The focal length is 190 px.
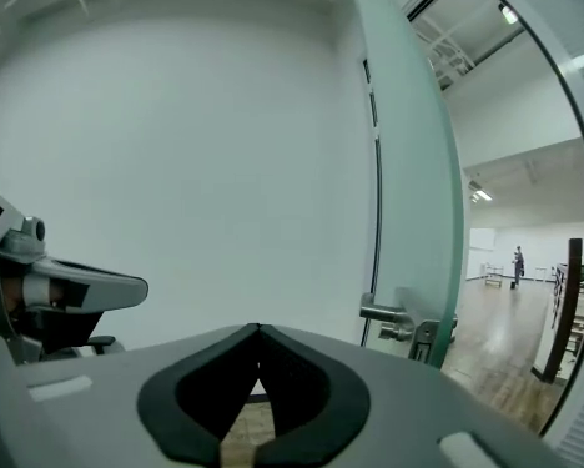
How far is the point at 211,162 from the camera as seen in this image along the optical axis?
0.857m

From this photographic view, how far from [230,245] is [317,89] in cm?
113.4

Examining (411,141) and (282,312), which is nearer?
(411,141)

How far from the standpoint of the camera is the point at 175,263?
794 mm

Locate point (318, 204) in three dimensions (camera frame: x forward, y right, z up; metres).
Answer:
(1.033, 0.149, 0.164)

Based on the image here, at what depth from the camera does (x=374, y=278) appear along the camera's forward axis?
88.0 cm

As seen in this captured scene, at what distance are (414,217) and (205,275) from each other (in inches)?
38.36

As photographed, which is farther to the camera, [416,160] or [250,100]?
[250,100]

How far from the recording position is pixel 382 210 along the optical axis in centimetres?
88.3

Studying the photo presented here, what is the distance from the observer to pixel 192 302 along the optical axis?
82.0cm

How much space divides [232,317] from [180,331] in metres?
0.289

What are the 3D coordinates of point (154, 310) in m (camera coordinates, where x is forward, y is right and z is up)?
(0.748, -0.681, -0.390)

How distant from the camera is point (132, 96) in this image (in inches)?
27.27

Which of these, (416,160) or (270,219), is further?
(270,219)

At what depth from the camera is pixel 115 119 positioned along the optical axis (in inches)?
26.07

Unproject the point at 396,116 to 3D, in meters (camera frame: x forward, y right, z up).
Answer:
(0.802, 0.528, 0.568)

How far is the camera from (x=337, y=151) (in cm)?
107.9

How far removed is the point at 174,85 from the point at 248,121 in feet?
1.680

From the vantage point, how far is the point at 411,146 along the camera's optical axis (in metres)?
0.740

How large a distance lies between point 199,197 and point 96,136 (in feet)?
2.381

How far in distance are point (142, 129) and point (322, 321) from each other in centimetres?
146.0
